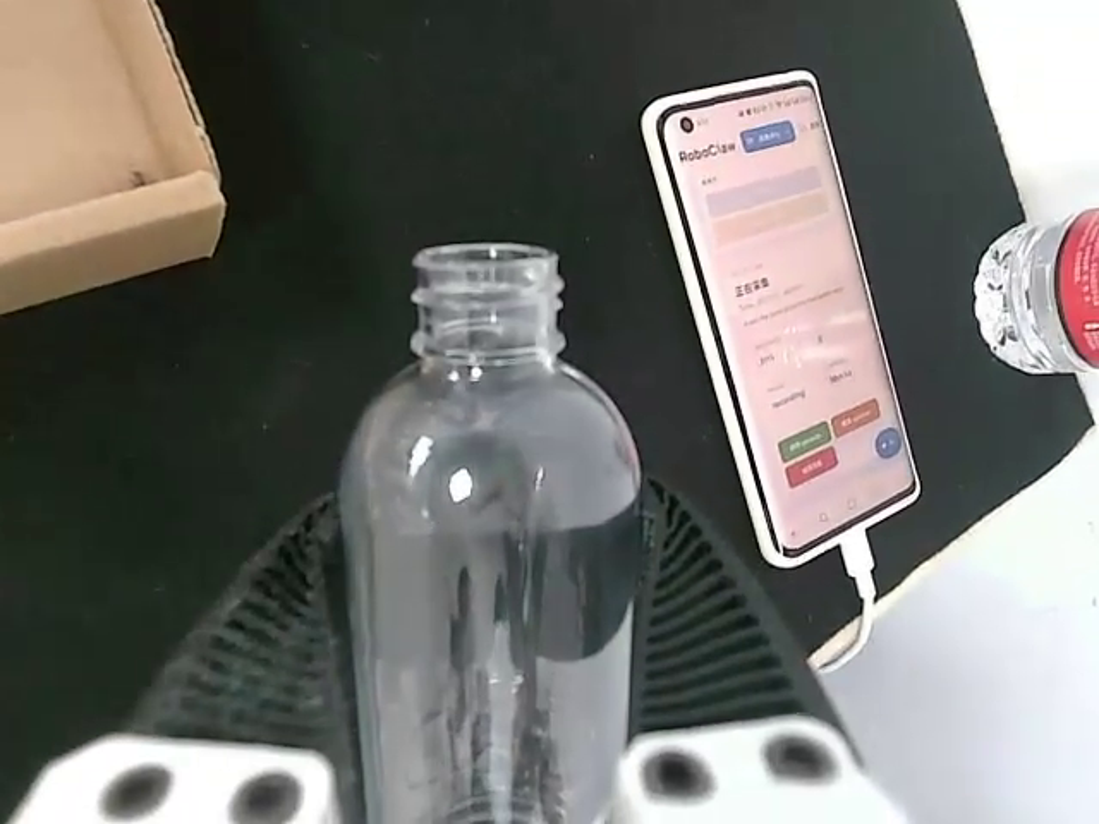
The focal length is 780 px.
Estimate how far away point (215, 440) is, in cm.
20.3
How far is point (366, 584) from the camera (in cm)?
11.3
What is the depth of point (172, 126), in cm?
16.8
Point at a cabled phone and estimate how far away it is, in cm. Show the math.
Location: (782, 309)
Edges: (723, 84), (842, 538)
Size in pixels = √((842 − 723)² + (538 − 84)²) = 469 px
Actual size ≈ 16.1 cm
Depth = focal length × actual size ÷ size in pixels = 780 × 16.1 ÷ 469 = 26.8 cm
